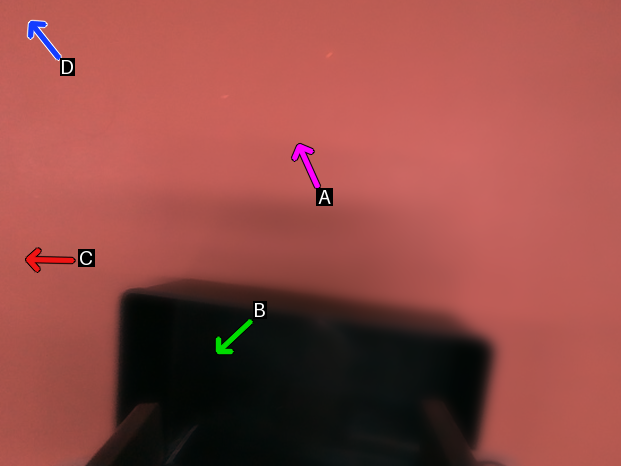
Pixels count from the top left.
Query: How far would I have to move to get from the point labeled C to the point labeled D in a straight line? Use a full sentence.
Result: In the real scene, the point labeled C and the point labeled D are separated by 26.3 centimeters, point to point.
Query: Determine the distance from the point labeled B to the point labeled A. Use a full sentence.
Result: A straight line from the point labeled B to the point labeled A would be 23.7 centimeters long.
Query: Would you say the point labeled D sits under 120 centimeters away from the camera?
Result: Yes
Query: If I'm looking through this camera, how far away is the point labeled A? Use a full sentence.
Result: The camera's distance to the point labeled A comes out to 46.5 centimeters.
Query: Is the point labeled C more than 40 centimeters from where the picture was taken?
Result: Yes
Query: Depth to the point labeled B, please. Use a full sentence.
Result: The estimated depth of the point labeled B from the camera is 47.6 centimeters.
